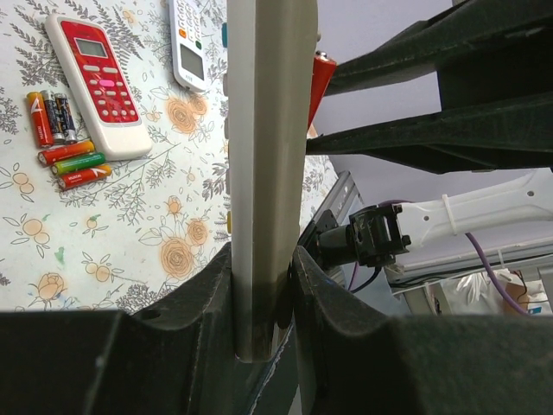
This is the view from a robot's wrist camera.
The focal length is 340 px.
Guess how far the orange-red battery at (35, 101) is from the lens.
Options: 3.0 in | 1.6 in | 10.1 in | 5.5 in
10.1 in
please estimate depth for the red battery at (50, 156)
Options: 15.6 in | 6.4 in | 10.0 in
10.0 in
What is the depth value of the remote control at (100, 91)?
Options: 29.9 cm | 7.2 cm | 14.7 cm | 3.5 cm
29.9 cm
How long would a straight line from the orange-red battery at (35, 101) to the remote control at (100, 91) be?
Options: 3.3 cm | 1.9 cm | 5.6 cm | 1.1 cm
5.6 cm
